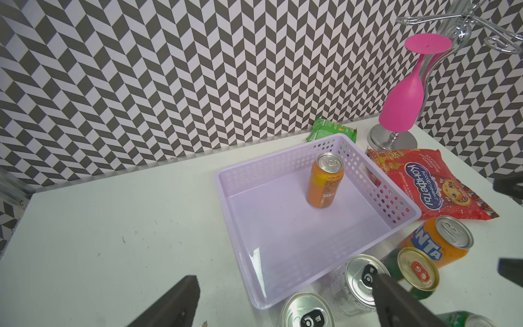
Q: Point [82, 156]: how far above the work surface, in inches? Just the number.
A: 2.0
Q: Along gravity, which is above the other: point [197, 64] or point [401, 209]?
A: point [197, 64]
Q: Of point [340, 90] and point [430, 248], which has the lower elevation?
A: point [430, 248]
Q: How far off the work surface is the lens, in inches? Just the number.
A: 14.8
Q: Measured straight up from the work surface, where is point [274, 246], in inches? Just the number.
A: 0.0
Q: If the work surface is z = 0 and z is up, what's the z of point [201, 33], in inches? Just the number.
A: 10.3
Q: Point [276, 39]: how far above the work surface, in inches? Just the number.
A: 9.6
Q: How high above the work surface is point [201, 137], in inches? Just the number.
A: 1.5
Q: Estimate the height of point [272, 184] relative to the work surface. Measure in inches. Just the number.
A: 0.0
